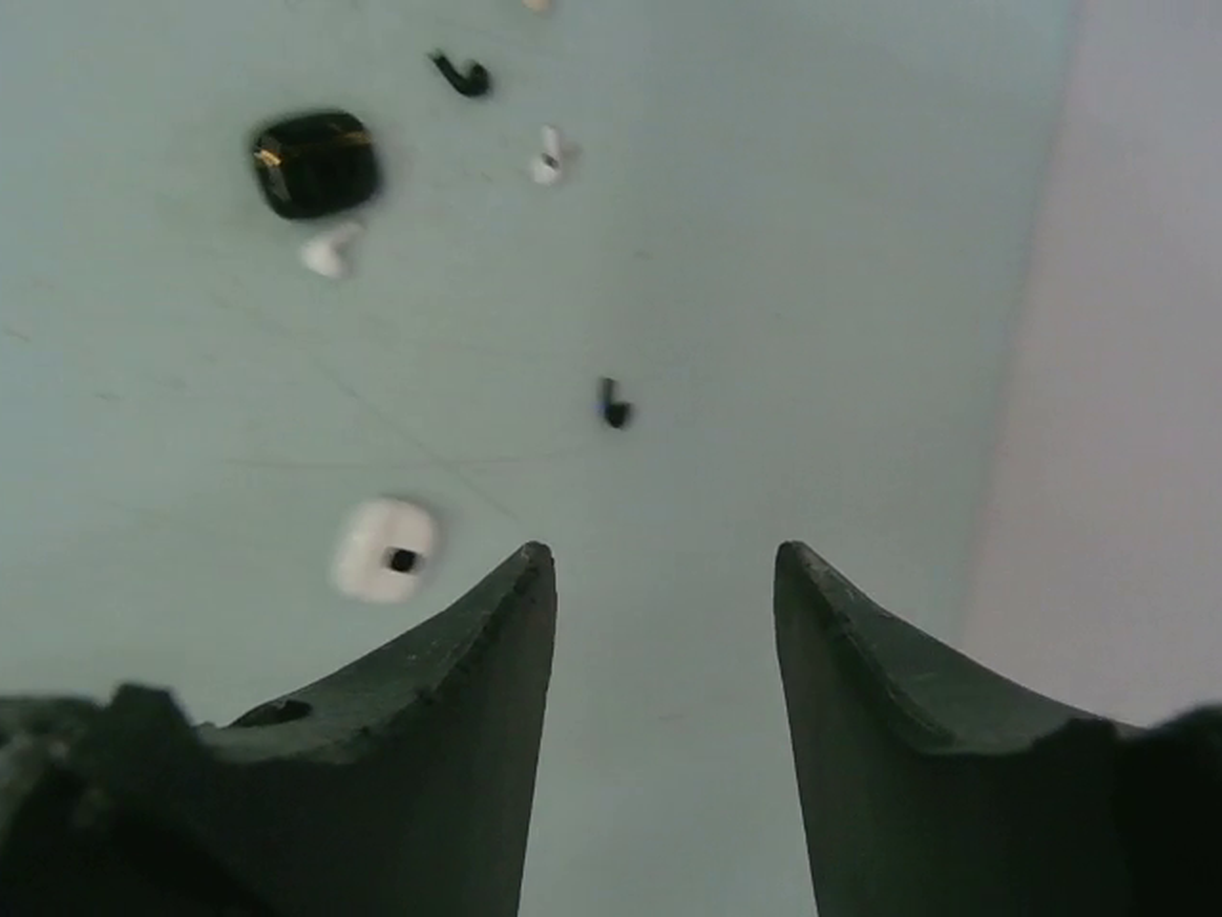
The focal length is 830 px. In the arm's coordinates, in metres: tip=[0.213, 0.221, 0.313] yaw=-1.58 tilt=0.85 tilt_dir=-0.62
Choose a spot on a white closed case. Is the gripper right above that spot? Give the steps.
White closed case: pixel (382, 549)
Going straight down, the gripper lands at: (324, 384)
Offset right in the image ≈ 0.016 m
Offset up in the image ≈ -0.082 m
Image right, in the arm's axes = (cos(yaw), sin(yaw)) = (cos(-1.58), sin(-1.58)) = (-0.009, -1.000)
Image up, in the arm's axes = (-sin(yaw), cos(yaw)) = (1.000, -0.009)
Move = offset right * image right + offset up * image up = 0.016 * (-0.009, -1.000) + (-0.082) * (1.000, -0.009) = (-0.082, -0.015) m
Goal = tip + move = (0.213, 0.221) + (-0.082, -0.015) = (0.131, 0.206) m
Distance to move = sqrt((-0.082)^2 + (-0.015)^2) = 0.083 m
Lined up (within 0.02 m)? 0.083 >= 0.02, so no
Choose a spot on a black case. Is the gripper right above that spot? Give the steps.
Black case: pixel (316, 163)
Going straight down, the gripper lands at: (324, 384)
Offset right in the image ≈ 0.001 m
Offset up in the image ≈ 0.100 m
Image right, in the arm's axes = (cos(yaw), sin(yaw)) = (cos(-1.58), sin(-1.58)) = (-0.009, -1.000)
Image up, in the arm's axes = (-sin(yaw), cos(yaw)) = (1.000, -0.009)
Move = offset right * image right + offset up * image up = 0.001 * (-0.009, -1.000) + 0.100 * (1.000, -0.009) = (0.100, -0.002) m
Goal = tip + move = (0.213, 0.221) + (0.100, -0.002) = (0.313, 0.219) m
Distance to move = sqrt(0.100^2 + (-0.002)^2) = 0.100 m
Lined up (within 0.02 m)? 0.100 >= 0.02, so no
